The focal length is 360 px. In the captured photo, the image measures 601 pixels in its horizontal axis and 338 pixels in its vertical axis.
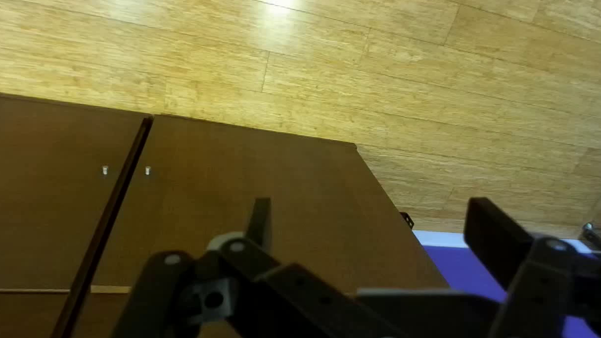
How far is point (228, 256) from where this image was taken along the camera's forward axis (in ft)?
0.36

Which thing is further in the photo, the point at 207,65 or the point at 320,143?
the point at 320,143

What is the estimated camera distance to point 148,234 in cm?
70.3

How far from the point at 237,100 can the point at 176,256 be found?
117.2 centimetres

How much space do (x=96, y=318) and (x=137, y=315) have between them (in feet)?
1.81

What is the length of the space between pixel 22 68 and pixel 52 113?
16.6cm

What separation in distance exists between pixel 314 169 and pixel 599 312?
1023 mm

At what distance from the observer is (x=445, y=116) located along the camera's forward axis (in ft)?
4.72

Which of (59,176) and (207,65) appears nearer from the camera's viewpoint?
(59,176)

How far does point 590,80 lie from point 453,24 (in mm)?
718

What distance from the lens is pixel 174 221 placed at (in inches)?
29.67

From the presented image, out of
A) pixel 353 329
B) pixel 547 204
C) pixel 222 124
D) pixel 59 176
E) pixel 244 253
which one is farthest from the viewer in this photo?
pixel 547 204

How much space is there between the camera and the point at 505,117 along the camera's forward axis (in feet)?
4.93

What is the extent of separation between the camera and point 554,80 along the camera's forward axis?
4.758 feet

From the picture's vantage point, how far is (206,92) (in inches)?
47.33

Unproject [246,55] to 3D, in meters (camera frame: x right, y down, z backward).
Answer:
(-0.175, -0.364, -1.166)

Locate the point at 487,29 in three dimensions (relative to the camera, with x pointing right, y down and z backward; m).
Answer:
(0.659, -0.493, -1.282)

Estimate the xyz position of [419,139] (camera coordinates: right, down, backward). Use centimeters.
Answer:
(48.3, -11.9, -147.7)

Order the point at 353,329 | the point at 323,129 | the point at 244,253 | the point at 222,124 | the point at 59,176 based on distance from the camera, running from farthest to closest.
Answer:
the point at 323,129, the point at 222,124, the point at 59,176, the point at 244,253, the point at 353,329

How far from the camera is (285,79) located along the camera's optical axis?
4.045ft

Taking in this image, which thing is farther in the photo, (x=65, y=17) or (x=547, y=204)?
(x=547, y=204)

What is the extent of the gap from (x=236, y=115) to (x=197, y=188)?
45.0cm

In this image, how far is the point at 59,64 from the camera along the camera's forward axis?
1.07 m
